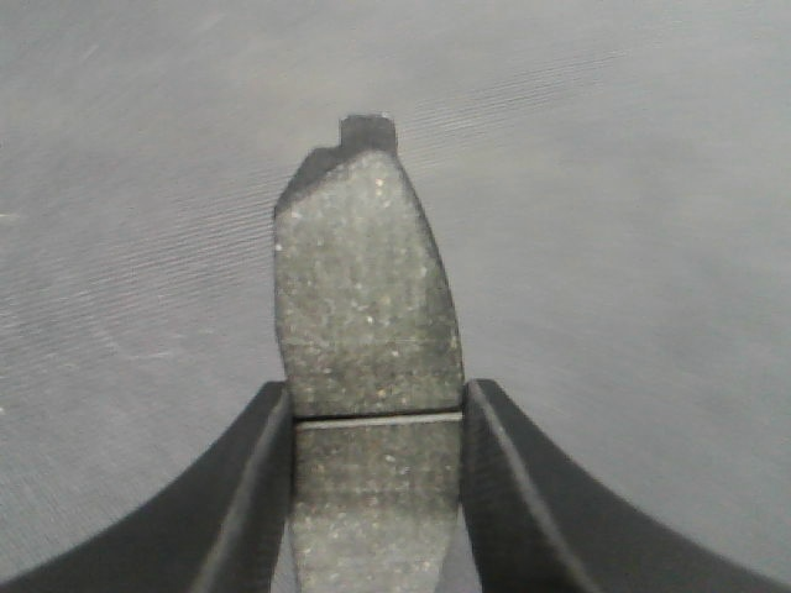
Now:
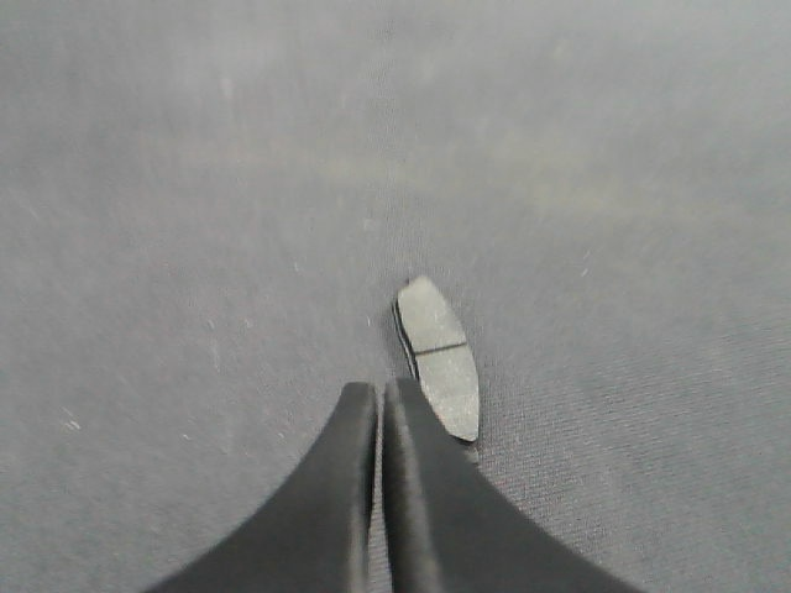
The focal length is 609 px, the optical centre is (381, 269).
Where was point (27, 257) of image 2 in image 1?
out of view
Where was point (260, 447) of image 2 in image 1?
out of view
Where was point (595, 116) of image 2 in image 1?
[366, 23]
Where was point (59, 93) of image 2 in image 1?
out of view
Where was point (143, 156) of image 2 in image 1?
out of view
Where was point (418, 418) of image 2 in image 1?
on the gripper
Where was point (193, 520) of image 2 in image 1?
out of view
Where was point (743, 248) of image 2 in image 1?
[548, 216]
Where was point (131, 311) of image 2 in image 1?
out of view
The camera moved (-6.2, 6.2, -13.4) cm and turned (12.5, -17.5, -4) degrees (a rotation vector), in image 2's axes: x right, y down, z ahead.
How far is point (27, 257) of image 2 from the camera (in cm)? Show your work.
In image 1: out of view, so can't triangulate
Depth ≈ 37.1 cm
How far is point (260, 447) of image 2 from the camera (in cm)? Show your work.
In image 1: out of view, so can't triangulate
Depth ≈ 31.7 cm
